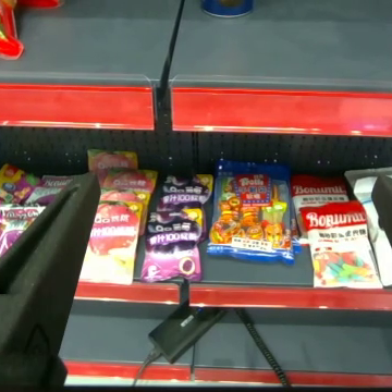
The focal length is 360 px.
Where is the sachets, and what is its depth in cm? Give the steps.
Position in the image: (244, 212)
Edges: (215, 208), (293, 214)
Span in the image = √((293 − 215)² + (214 − 208)²) = 78 px
Actual span ≈ 15.6 cm
Distance = focal length × actual span / span in the image = 360 × 15.6 / 78 = 72.0 cm
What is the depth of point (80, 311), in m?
1.003
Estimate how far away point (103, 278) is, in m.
0.655
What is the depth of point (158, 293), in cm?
65.2
